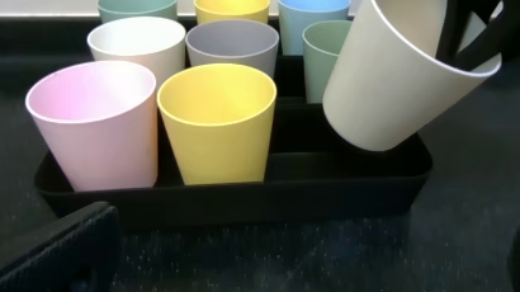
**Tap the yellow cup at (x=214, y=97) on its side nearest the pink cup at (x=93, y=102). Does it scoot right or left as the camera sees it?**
Right.

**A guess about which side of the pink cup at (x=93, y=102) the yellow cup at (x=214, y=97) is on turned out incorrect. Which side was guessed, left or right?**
Left.

